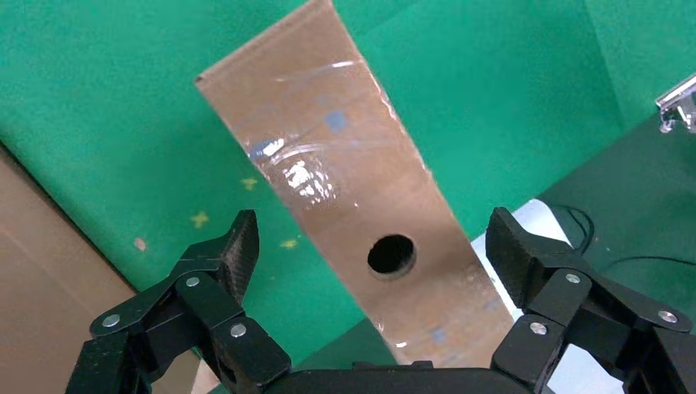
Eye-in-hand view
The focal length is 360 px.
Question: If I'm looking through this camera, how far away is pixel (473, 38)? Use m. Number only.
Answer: 0.380

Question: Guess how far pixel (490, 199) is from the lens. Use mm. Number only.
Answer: 441

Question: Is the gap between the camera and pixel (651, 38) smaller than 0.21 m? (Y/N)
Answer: N

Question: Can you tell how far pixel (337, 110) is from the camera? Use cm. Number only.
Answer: 12.8

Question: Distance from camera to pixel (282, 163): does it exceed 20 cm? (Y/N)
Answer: N

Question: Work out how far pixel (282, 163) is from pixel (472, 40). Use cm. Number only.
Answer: 33.6

